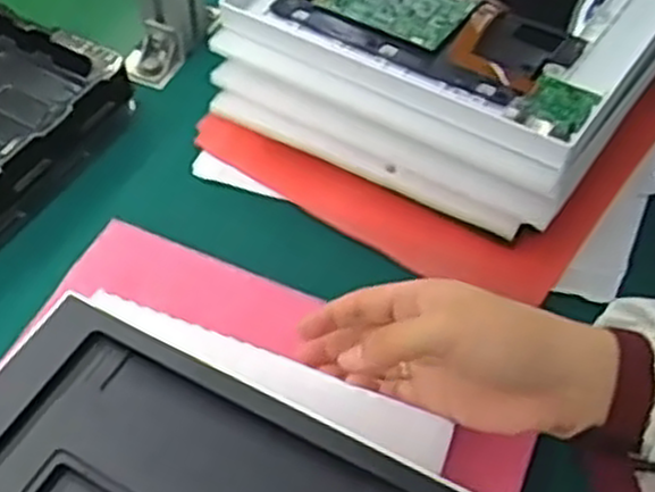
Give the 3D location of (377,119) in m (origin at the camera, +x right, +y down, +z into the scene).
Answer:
(0.031, -0.079, 0.557)

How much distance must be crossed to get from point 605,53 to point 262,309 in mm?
279

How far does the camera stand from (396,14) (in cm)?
59.2

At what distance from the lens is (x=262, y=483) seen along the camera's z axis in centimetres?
43.4

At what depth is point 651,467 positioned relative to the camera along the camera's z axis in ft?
1.42

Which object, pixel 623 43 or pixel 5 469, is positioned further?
pixel 623 43

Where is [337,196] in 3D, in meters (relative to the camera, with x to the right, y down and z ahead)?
(0.007, -0.033, 0.591)

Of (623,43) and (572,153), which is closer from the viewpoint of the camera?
(572,153)

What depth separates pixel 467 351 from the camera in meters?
0.42

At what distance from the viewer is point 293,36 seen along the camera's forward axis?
0.58 m

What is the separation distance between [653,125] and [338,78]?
234 millimetres

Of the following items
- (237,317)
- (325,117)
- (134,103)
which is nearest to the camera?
(237,317)

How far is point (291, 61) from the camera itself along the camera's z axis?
579mm

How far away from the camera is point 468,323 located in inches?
16.76

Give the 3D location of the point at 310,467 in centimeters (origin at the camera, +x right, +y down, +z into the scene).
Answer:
(-0.9, 10.7, 43.9)

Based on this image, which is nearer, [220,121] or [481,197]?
[481,197]

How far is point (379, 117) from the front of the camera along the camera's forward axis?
556 millimetres

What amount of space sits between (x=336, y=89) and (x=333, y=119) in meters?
0.02

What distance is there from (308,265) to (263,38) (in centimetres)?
15.8

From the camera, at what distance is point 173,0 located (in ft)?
2.25

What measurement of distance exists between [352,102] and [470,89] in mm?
73

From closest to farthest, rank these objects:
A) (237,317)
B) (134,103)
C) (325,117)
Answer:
(237,317) → (325,117) → (134,103)

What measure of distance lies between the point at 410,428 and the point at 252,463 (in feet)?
0.27
